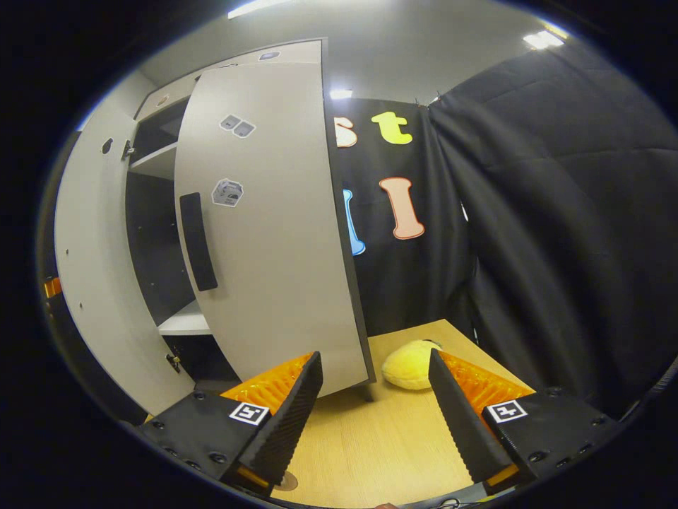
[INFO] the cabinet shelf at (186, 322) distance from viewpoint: 411mm
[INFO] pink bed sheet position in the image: Pink bed sheet not found
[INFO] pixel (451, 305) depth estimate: 947mm
